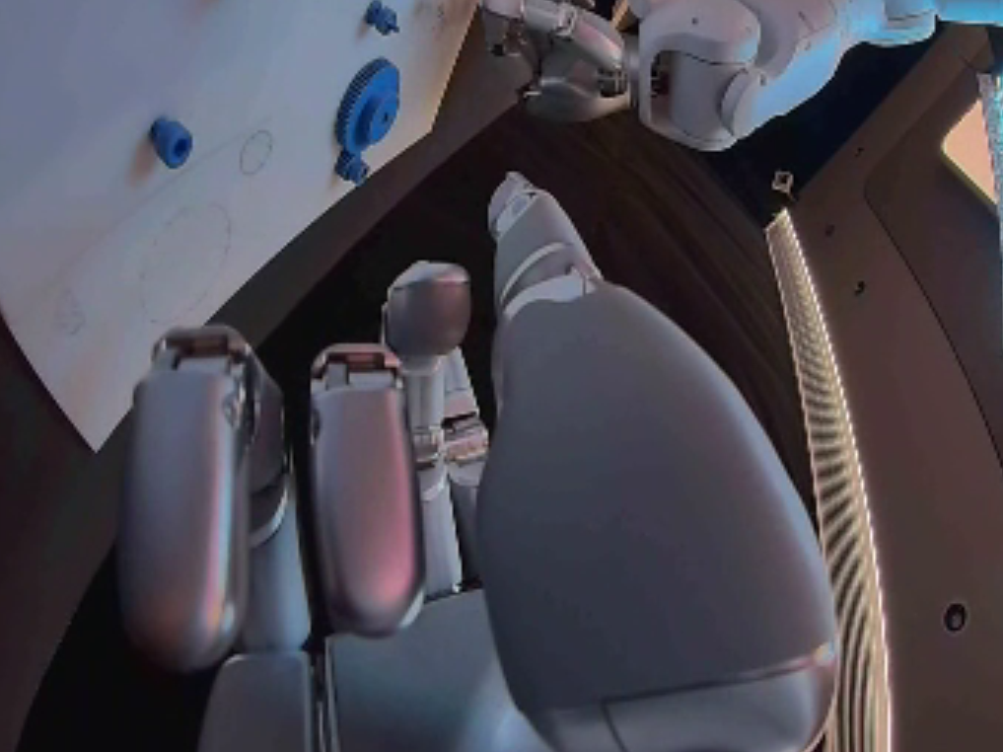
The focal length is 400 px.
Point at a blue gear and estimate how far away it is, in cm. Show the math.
Location: (368, 108)
Endpoints: (337, 170), (391, 62)
Apparent size = √((391 - 337)² + (170 - 62)²) = 121 px
Real size ≈ 7.7 cm
Distance from the camera = focal length × real size / apparent size = 400 × 7.7 / 121 = 25.5 cm
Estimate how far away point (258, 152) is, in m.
0.18
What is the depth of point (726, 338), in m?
1.63
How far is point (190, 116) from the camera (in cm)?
12.4
